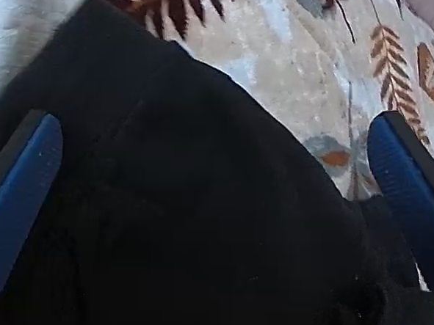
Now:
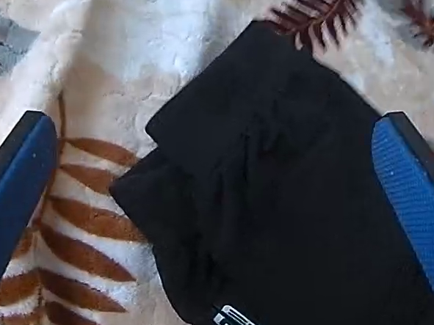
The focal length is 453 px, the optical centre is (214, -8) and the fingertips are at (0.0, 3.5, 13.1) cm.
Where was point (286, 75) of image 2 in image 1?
[157, 83]
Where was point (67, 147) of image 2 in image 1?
out of view
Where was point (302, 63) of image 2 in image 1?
[173, 59]
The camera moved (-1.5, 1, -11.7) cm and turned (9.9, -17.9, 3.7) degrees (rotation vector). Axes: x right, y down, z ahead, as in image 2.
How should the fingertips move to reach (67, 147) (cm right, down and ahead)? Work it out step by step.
Same point in image 1: out of view, so can't triangulate
Depth ≈ 19.0 cm
Right of the camera ≈ -6.7 cm
Down from the camera ≈ 7.1 cm
From the fingertips = (right, down, depth) − fingertips = (-6.7, 7.1, 19.0) − (0.0, 3.5, 13.1) = (-6.7, 3.6, 5.9) cm
Between the fingers? no
